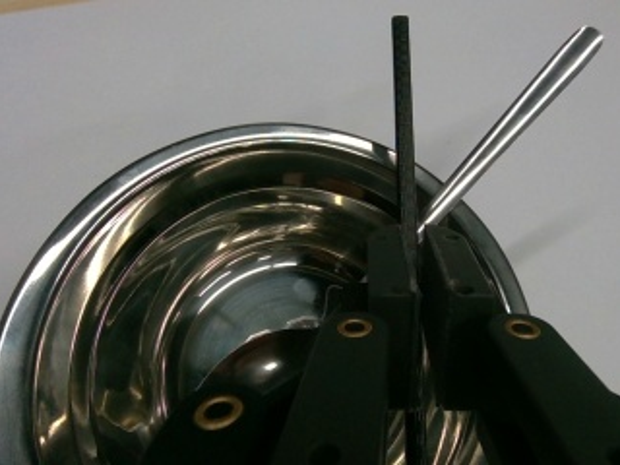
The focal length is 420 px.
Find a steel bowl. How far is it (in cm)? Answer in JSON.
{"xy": [192, 262], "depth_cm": 13.9}
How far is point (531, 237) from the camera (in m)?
0.213
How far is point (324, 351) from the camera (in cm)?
6.5
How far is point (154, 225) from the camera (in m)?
0.123
